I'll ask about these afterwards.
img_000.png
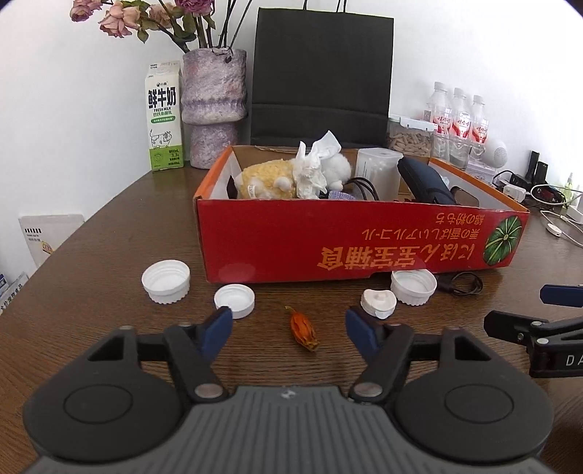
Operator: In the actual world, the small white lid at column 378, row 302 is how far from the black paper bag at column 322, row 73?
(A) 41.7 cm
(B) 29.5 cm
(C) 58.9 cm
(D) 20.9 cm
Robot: (A)
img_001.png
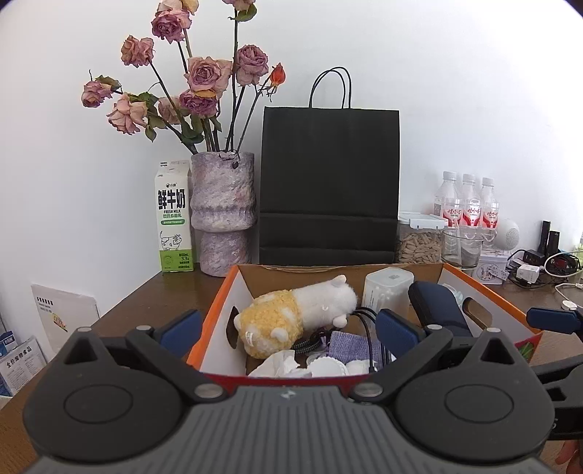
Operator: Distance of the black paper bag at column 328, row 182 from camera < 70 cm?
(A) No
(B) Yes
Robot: (B)
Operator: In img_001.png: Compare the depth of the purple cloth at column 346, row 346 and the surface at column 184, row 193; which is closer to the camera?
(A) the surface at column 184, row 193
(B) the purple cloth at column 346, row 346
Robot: (B)
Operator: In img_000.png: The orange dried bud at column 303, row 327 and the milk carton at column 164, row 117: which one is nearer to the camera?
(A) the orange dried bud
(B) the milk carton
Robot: (A)
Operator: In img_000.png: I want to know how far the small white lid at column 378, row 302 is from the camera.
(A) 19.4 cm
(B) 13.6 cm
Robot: (A)
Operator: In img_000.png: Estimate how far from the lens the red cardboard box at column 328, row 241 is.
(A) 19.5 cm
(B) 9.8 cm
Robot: (A)
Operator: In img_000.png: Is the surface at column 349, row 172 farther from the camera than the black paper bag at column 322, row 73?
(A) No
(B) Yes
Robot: (A)
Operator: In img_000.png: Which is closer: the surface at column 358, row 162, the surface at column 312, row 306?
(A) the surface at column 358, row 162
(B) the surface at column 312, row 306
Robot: (B)
